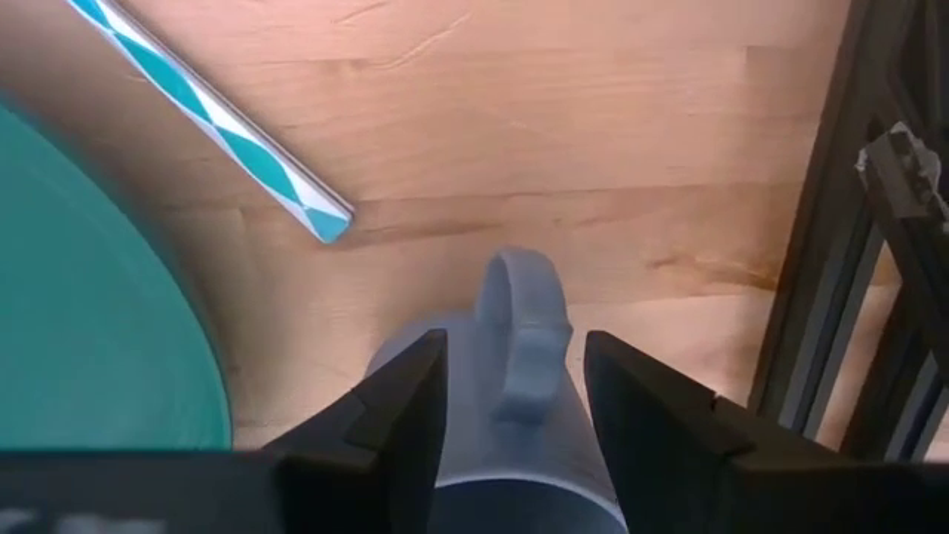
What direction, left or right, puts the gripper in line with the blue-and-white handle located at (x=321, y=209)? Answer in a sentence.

To line up with the blue-and-white handle located at (x=321, y=209), the gripper must shift left.

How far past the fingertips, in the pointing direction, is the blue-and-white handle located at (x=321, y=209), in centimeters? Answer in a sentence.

Along the gripper's pointing direction, the blue-and-white handle located at (x=321, y=209) lies ahead of the fingertips by 5.7 cm.

